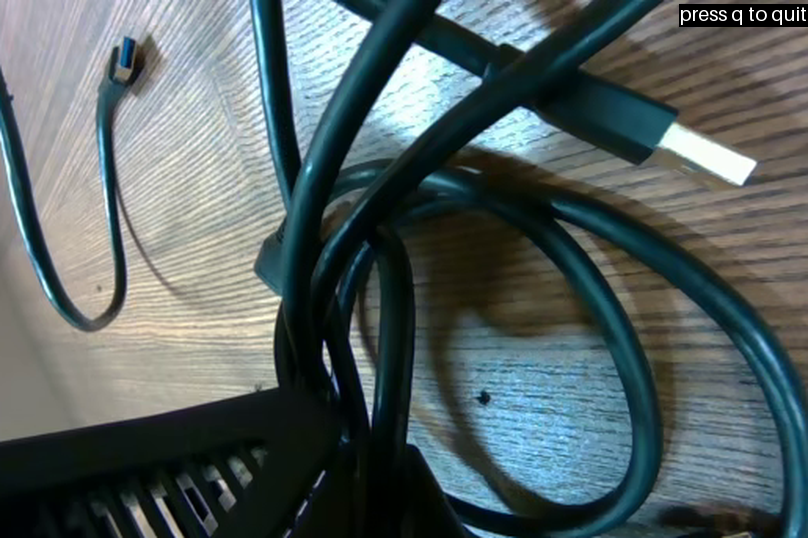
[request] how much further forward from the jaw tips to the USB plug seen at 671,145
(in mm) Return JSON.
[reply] {"estimate_mm": 7}
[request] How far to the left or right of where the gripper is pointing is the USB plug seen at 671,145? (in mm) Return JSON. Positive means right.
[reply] {"right_mm": 44}
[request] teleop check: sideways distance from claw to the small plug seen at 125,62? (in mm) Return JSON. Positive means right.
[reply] {"right_mm": -98}
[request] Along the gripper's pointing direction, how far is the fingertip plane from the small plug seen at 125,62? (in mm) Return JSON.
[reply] {"estimate_mm": 137}
